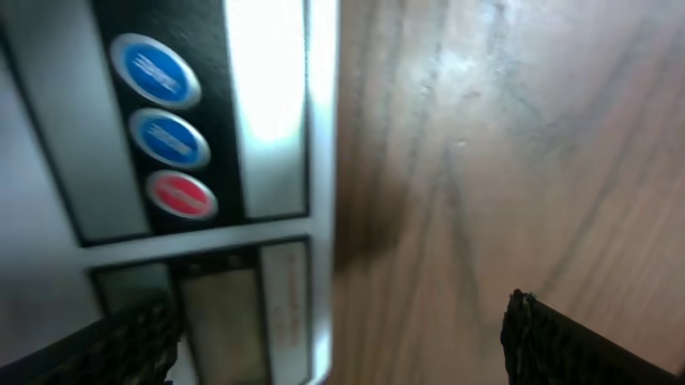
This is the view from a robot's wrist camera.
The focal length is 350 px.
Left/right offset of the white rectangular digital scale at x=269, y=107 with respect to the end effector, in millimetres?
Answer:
left 17 millimetres
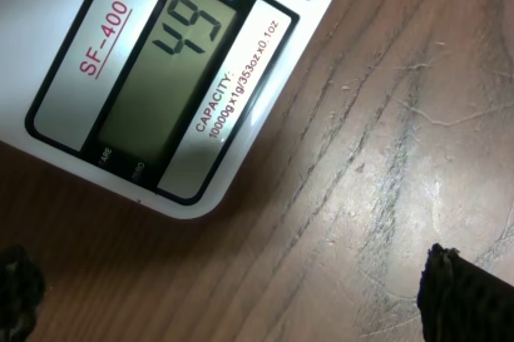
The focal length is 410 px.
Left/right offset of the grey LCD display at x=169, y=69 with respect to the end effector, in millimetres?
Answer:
left 18 millimetres
